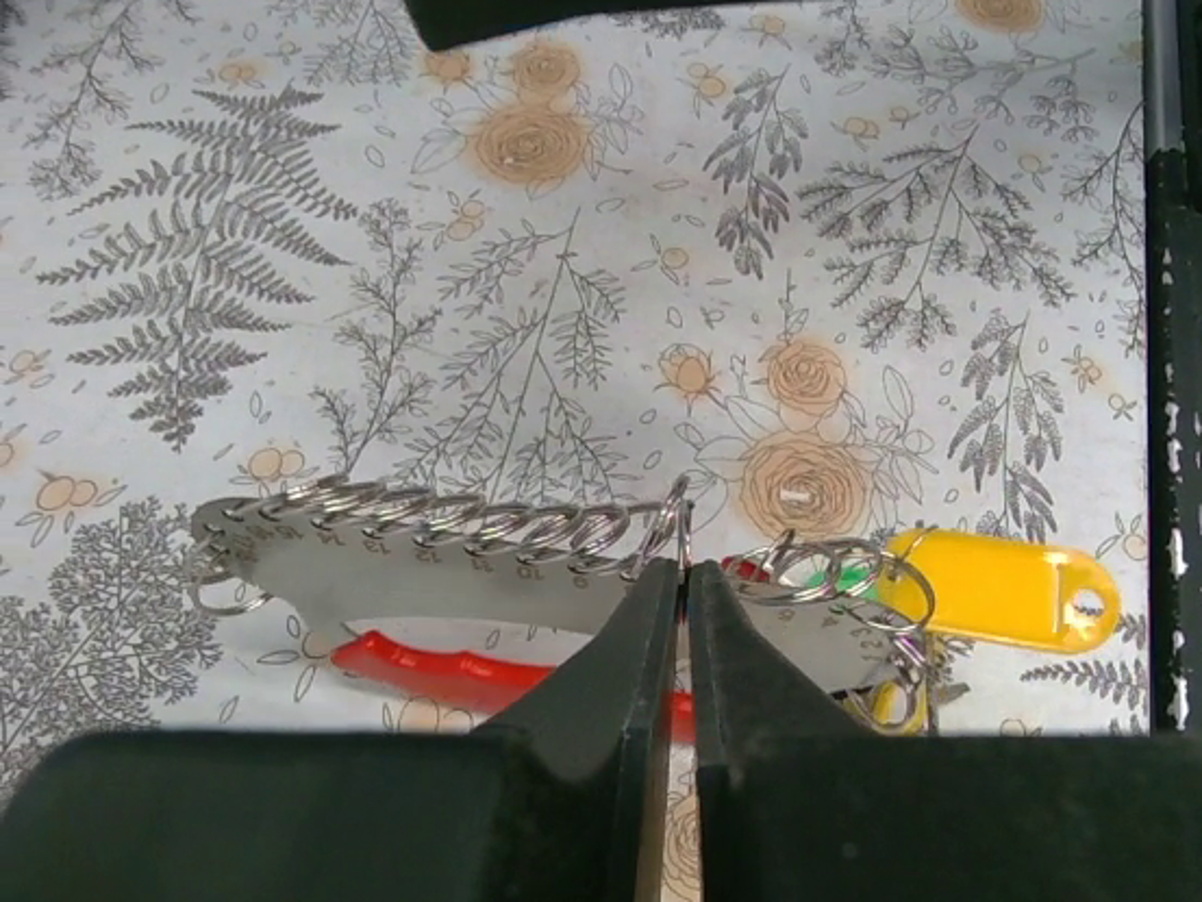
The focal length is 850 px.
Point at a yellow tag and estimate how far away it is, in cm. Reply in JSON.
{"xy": [1016, 594], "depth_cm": 16.8}
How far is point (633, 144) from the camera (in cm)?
32.1
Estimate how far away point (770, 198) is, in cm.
31.2
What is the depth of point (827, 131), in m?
0.330
